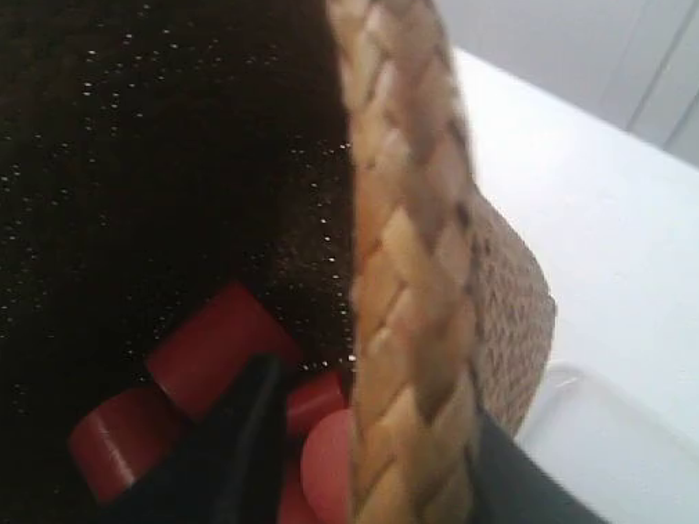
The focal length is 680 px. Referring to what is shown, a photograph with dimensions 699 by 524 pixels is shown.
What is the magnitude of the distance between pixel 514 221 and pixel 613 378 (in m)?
0.131

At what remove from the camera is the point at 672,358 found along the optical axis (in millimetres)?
451

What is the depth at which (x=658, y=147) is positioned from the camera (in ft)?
1.796

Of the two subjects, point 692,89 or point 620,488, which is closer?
point 620,488

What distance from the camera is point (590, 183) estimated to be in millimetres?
526

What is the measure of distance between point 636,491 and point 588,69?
0.340m

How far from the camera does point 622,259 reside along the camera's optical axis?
49.0 cm

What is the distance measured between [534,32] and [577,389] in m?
0.321

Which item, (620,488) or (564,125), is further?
(564,125)

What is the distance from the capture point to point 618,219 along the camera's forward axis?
508mm

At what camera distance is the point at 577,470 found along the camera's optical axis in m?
0.415

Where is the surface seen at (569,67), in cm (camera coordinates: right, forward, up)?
(19.0, 58.5, 16.9)

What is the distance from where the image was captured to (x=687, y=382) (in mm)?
443

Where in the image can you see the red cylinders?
(209,351)

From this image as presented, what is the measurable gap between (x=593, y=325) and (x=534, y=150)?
15.5 cm

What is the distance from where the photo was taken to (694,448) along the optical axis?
0.421 metres

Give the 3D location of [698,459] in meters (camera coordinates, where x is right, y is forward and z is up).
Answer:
(0.209, 0.417, -0.118)
